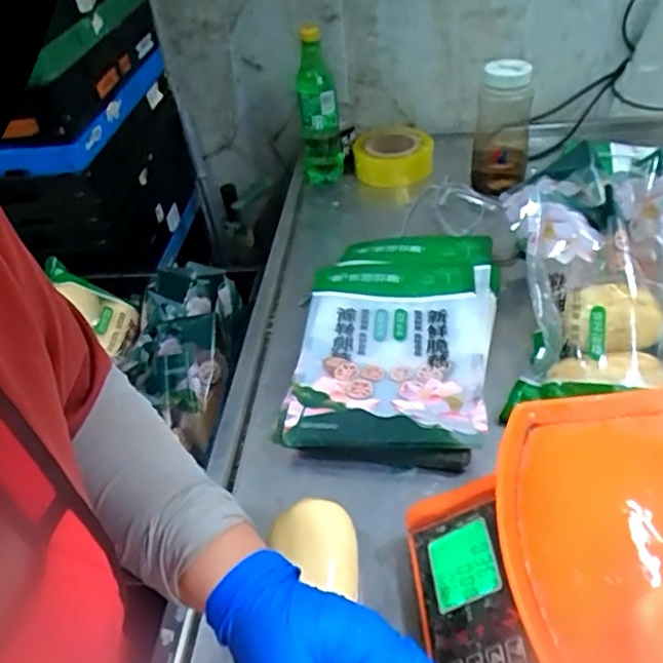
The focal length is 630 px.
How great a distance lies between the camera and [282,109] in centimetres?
110.3

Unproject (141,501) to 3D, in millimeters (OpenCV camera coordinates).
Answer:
(-113, 101, 373)

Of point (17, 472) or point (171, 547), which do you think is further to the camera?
point (171, 547)

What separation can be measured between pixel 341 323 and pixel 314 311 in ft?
0.159

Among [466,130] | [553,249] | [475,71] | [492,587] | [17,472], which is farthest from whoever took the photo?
[466,130]

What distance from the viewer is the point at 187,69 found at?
1.053 meters

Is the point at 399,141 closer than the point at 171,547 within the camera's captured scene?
No

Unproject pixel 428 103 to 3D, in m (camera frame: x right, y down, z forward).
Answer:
(0.183, -0.431, 1.191)

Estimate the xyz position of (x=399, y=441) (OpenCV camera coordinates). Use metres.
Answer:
(0.066, 0.106, 0.607)

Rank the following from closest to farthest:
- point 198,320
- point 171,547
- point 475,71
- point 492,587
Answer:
point 171,547 → point 492,587 → point 198,320 → point 475,71

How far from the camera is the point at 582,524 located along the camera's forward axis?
435 millimetres

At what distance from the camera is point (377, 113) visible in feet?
3.503

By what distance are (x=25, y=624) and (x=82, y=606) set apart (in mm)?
37

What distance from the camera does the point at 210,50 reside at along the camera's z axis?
3.369ft

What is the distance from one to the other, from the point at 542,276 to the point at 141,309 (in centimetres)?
53.9

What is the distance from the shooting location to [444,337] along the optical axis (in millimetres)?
717

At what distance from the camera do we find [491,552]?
47.4cm

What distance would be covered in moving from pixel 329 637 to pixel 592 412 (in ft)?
0.922

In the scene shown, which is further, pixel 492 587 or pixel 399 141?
pixel 399 141

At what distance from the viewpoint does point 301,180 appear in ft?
3.311

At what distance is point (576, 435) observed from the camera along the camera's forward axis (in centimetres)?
48.4

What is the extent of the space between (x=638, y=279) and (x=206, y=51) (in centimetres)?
76.2

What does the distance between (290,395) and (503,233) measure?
406mm
